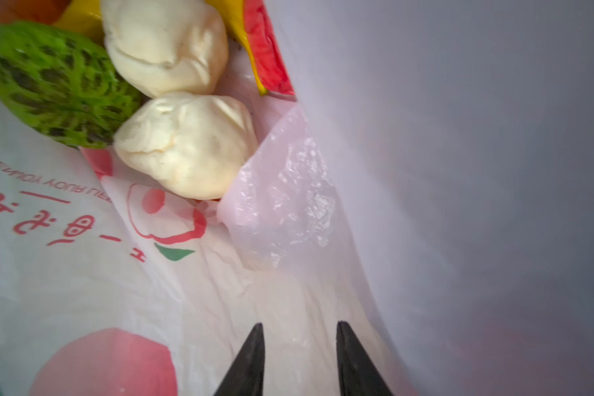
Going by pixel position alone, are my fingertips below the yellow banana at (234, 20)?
yes

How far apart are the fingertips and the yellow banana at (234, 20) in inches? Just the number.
7.6

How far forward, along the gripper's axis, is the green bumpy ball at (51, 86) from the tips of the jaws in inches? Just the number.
3.3

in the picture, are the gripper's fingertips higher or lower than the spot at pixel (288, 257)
lower

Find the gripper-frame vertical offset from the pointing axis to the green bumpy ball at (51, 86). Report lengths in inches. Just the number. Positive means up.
3.5

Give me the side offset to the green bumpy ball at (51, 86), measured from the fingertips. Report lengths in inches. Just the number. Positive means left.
5.5

